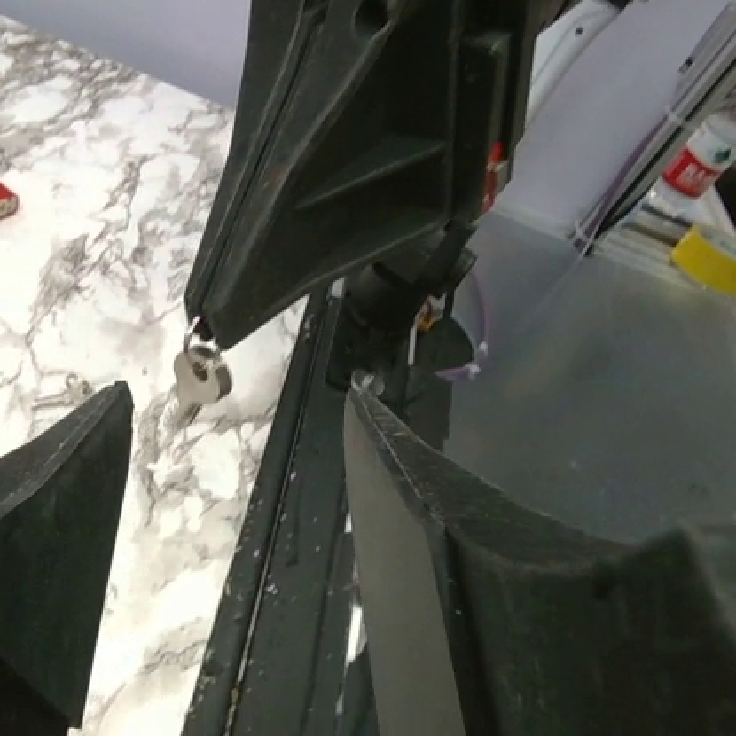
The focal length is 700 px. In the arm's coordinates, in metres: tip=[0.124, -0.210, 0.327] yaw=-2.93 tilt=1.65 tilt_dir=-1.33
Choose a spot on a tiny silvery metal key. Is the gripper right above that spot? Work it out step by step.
Tiny silvery metal key: pixel (201, 371)
Spot straight below the gripper: below the picture
Error right in the picture ≈ -0.007 m
Error up in the picture ≈ 0.021 m
Picture right, in the arm's axes = (cos(yaw), sin(yaw)) = (cos(-2.93), sin(-2.93)) = (-0.978, -0.210)
Picture up, in the arm's axes = (-sin(yaw), cos(yaw)) = (0.210, -0.978)
Move = error right × picture right + error up × picture up = -0.007 × (-0.978, -0.210) + 0.021 × (0.210, -0.978) = (0.011, -0.019) m
New position = tip + move = (0.124, -0.210) + (0.011, -0.019) = (0.135, -0.229) m
Length of the move = √(0.011² + (-0.019)²) = 0.022 m
Lined up (within 0.02 m)? 0.022 ≥ 0.02, so no
